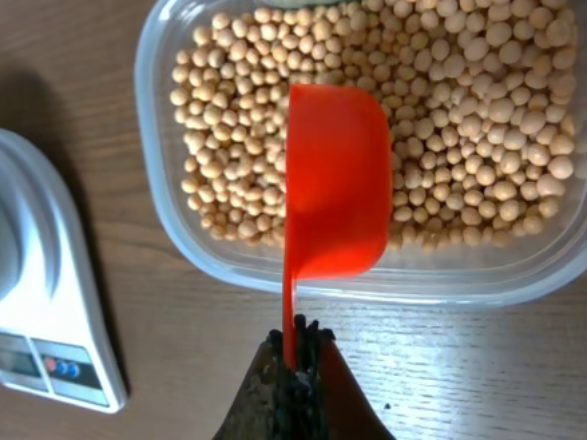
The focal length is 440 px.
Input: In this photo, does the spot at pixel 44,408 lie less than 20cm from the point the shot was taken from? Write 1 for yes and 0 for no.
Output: 0
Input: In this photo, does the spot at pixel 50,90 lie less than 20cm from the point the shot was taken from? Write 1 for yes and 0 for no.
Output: 0
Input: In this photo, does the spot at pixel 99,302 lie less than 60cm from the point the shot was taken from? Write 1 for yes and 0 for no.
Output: 1
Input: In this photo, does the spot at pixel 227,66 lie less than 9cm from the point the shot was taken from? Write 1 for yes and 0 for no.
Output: 0
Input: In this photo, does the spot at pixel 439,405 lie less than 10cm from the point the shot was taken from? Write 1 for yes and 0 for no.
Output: 0
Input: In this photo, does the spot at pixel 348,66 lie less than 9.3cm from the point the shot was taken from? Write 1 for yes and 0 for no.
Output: 0
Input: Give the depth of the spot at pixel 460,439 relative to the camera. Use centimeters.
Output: about 22.6cm
